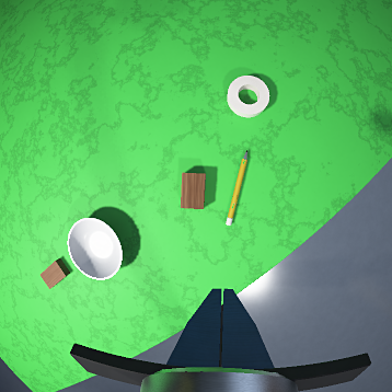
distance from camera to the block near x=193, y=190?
12.9 inches
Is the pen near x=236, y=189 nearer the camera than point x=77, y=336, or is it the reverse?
the pen near x=236, y=189
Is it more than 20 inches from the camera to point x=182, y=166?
no
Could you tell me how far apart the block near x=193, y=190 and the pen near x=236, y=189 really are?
2.5 inches
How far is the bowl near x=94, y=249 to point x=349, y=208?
45.7 inches
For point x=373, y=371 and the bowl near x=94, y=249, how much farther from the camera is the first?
28.6 inches
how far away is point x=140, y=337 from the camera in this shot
14.9 inches
